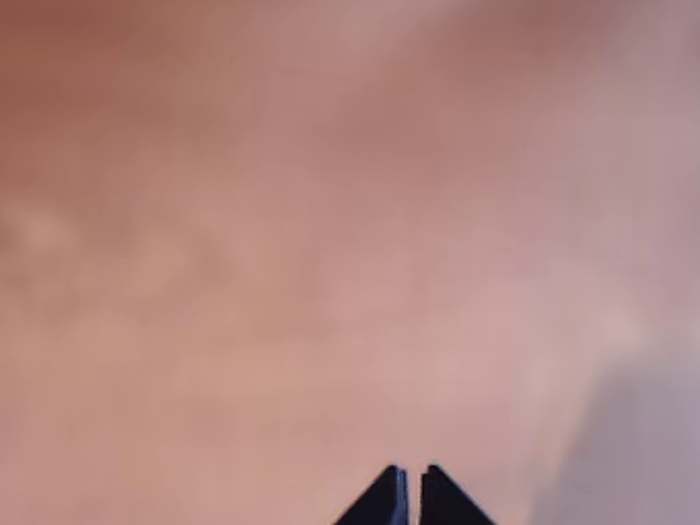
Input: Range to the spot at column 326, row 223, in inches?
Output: 11.3 in.
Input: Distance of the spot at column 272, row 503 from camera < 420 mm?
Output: Yes.
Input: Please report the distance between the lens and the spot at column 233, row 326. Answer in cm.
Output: 27.7 cm.
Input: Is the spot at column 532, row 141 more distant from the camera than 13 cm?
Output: Yes.
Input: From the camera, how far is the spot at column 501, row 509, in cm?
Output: 25.2 cm.
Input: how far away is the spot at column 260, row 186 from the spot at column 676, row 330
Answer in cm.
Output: 13.3 cm.
